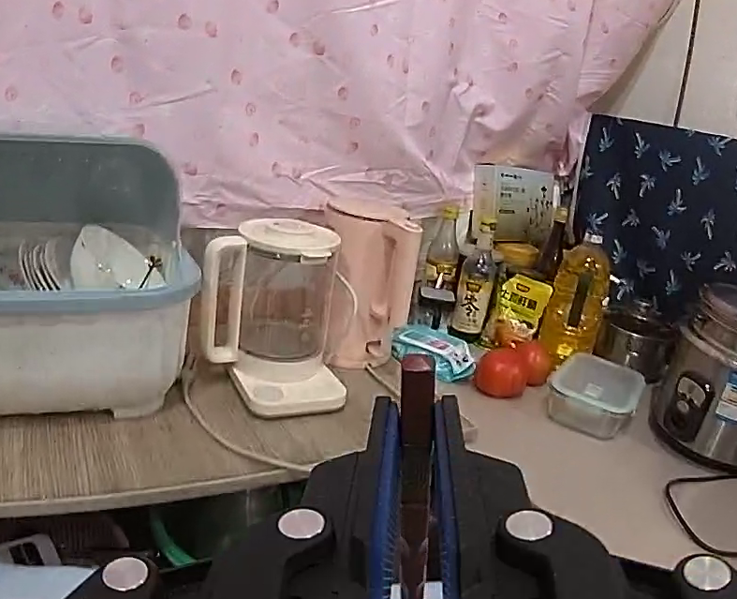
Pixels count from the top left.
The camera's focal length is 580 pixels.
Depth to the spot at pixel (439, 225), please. about 1175 mm
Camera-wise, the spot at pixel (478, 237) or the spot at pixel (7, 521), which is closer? the spot at pixel (7, 521)
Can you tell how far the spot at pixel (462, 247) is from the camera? about 1176 mm
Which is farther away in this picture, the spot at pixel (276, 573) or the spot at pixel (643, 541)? the spot at pixel (643, 541)
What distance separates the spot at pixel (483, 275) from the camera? about 1116 mm
